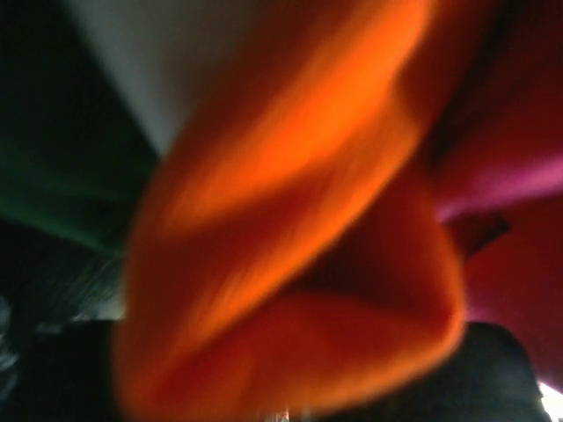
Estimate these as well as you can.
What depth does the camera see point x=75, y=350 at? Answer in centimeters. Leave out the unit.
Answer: 3.3
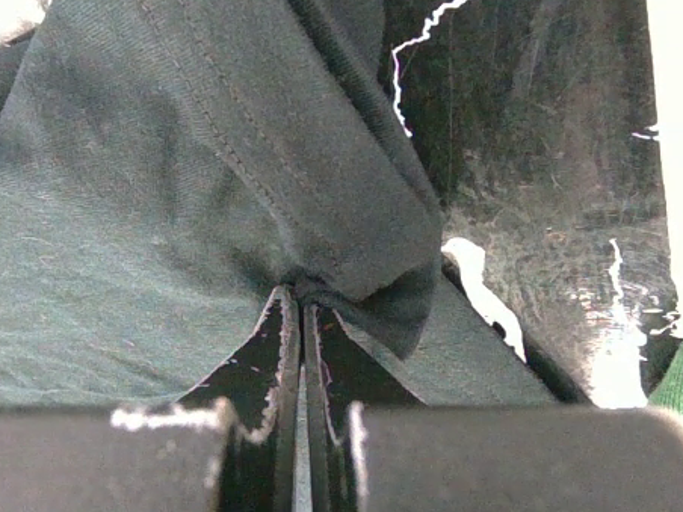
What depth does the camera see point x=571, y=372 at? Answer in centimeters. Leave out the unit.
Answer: 15.8
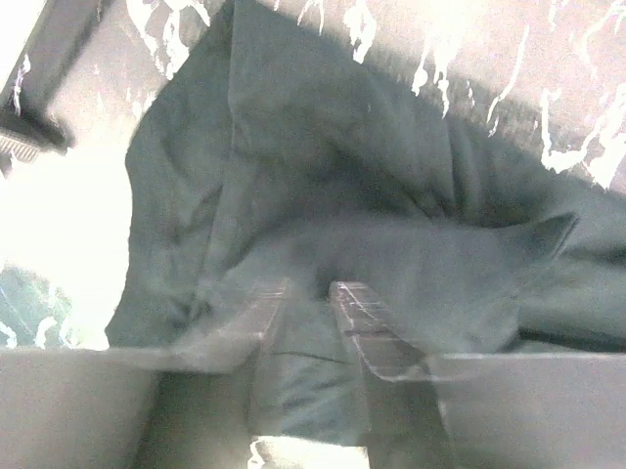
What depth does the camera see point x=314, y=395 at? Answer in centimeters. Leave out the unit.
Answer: 30.6
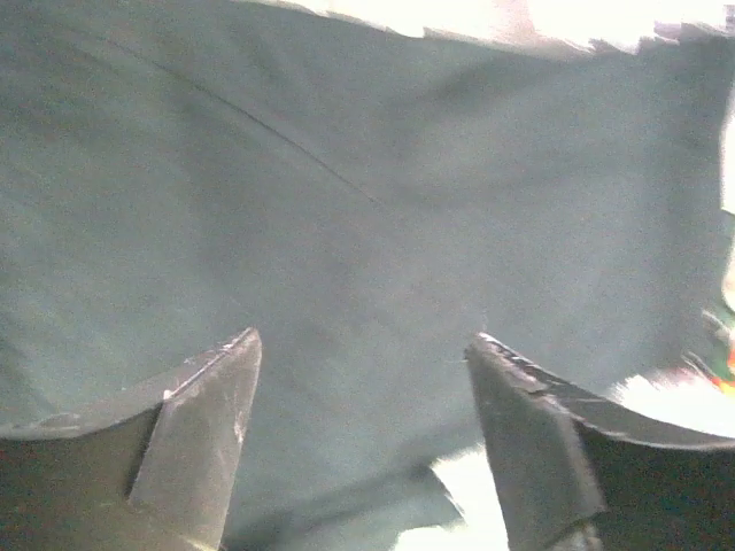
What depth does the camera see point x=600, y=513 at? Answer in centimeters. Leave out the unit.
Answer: 6.7
